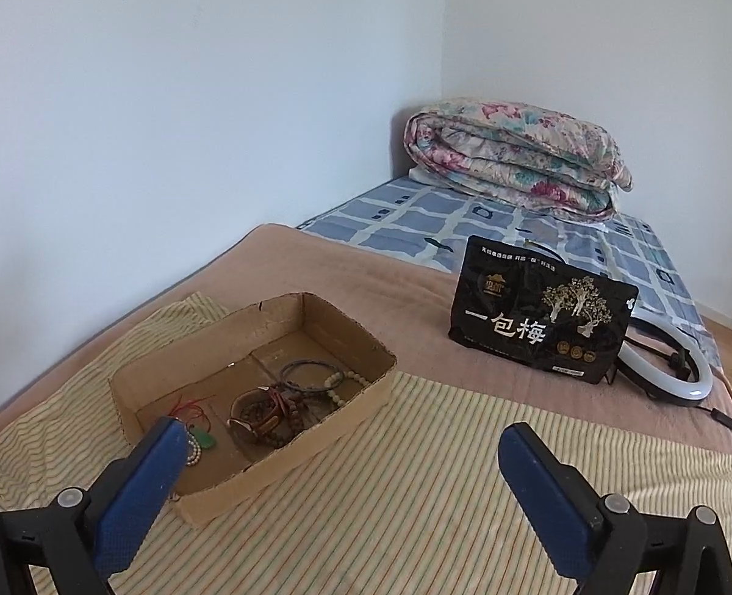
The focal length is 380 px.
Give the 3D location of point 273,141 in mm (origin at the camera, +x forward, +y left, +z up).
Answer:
(697, 183, 317)

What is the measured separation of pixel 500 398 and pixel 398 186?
0.913 meters

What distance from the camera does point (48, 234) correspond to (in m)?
0.349

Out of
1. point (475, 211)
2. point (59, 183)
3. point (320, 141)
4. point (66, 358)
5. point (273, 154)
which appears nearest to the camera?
point (59, 183)

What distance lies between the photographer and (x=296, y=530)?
271 mm

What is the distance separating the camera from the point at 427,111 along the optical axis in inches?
42.00

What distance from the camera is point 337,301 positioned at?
568mm

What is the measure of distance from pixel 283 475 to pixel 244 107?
0.602 m

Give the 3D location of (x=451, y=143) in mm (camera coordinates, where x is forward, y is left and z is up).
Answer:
(1099, -276, 486)

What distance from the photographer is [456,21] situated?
1.266 meters

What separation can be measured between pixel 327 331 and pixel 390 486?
8.06 inches

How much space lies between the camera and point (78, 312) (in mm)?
424

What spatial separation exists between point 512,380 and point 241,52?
675 mm

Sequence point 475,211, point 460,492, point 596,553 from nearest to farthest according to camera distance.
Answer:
1. point 596,553
2. point 460,492
3. point 475,211

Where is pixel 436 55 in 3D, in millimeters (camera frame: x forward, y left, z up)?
(1307, -308, 1003)

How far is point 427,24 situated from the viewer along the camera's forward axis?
3.768 ft

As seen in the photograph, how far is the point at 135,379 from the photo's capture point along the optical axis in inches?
13.15

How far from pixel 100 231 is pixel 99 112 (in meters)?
0.170

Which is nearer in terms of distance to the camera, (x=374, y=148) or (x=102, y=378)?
(x=102, y=378)

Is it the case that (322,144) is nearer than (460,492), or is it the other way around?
(460,492)

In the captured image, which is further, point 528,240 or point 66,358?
point 528,240

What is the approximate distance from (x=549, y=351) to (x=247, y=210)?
0.588m

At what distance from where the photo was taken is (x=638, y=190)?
49.28 inches
